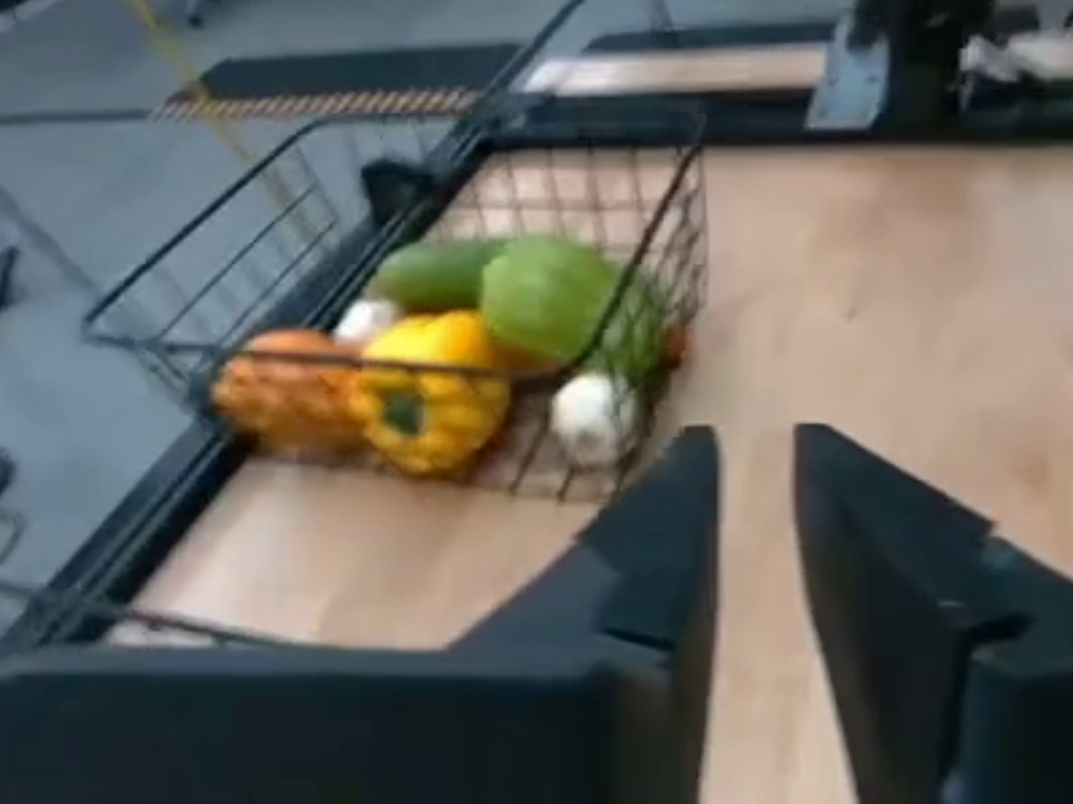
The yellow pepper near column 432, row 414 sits 18 inches from the camera.
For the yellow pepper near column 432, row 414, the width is 3 inches.
